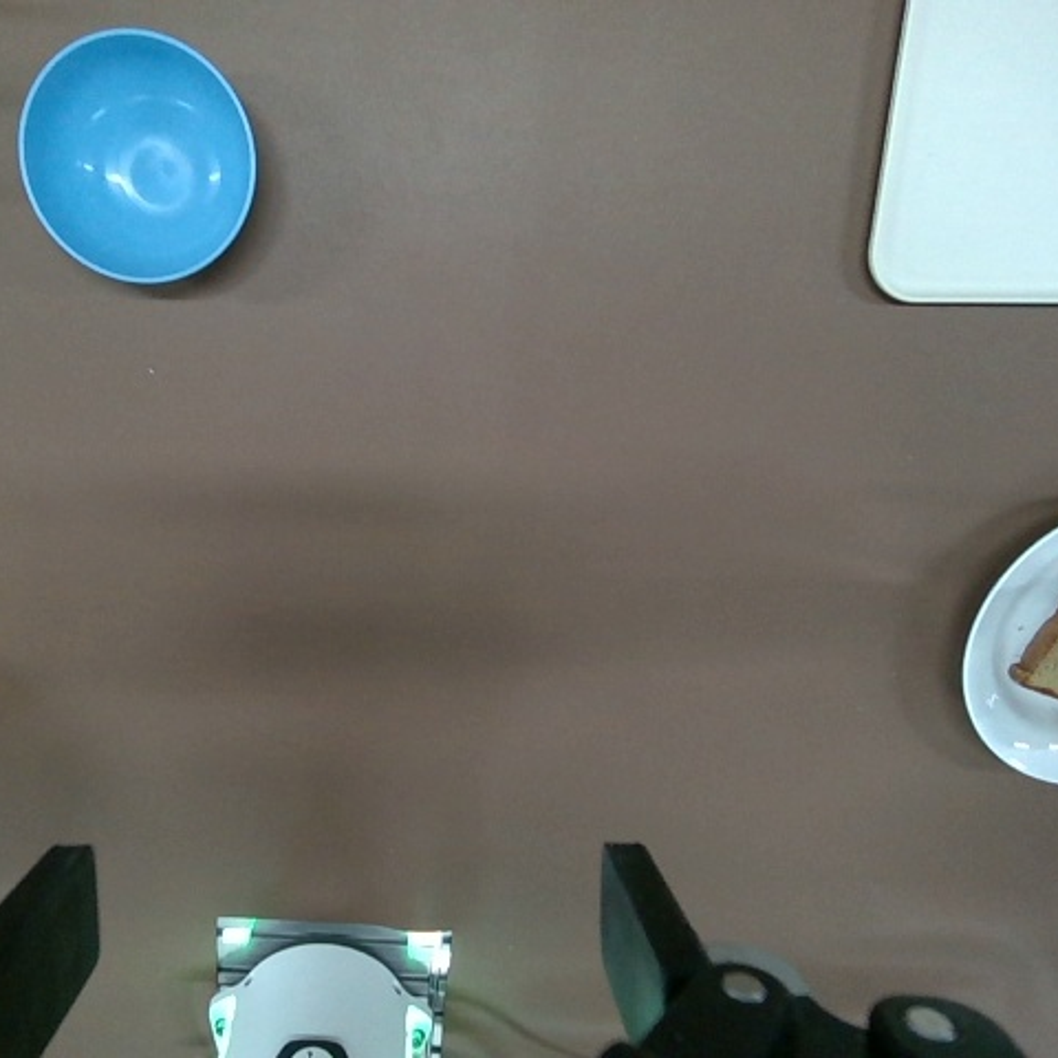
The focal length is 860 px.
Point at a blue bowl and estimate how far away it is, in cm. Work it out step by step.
Position in the image: (137, 148)
Opposite edges: (20, 156), (254, 156)
Size in pixels = 254 - 20 = 234 px
Physical size: about 13.2 cm
Depth = focal length * physical size / size in pixels = 860 * 13.2 / 234 = 48.5 cm
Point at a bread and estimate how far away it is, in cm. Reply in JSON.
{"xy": [1043, 671], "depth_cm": 61.1}
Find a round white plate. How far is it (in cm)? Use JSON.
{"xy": [1043, 737], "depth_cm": 63.1}
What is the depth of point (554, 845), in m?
0.675
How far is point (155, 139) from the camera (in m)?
0.514
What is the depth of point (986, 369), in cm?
57.4
